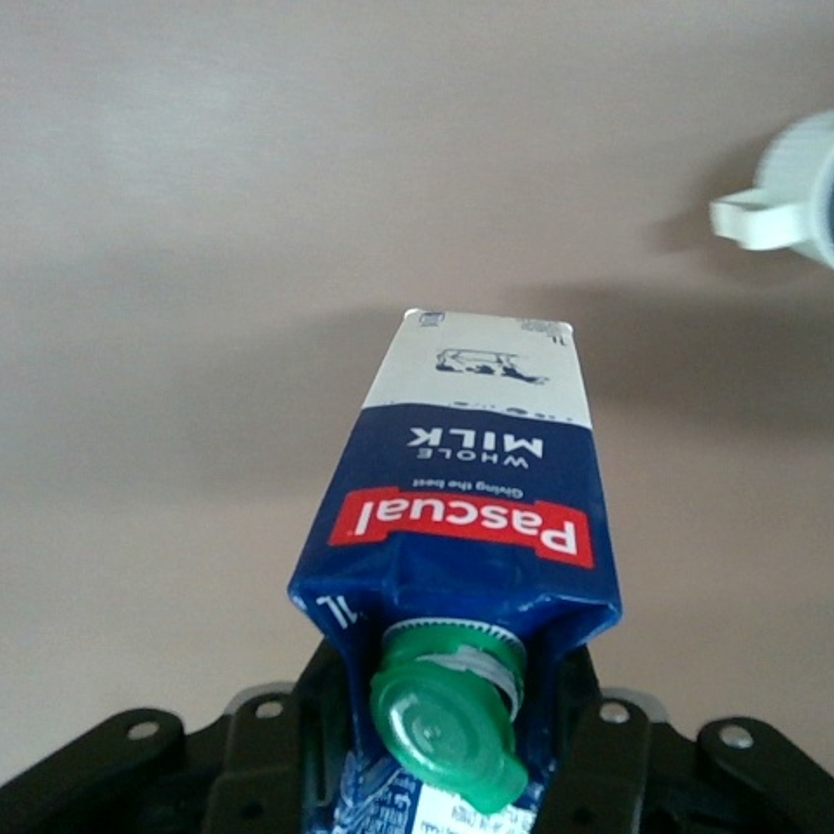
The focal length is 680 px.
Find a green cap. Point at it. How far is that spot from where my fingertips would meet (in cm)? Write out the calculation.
Where the fingertips would meet: at (456, 679), depth ≈ 16.4 cm
Green cap: at (445, 673), depth ≈ 12.8 cm
Ahead = object depth − fingertip depth = 12.8 − 16.4 = -3.6 cm
Right of the fingertips ≈ 0.0 cm
Down from the fingertips ≈ -1.5 cm
Straight-line distance = √(ahead² + right² + down²) = √((-3.6)² + 0.0² + (-1.5)²) = 3.9 cm
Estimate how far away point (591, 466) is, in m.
0.184
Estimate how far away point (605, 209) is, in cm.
39.0
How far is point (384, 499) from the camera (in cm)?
15.8
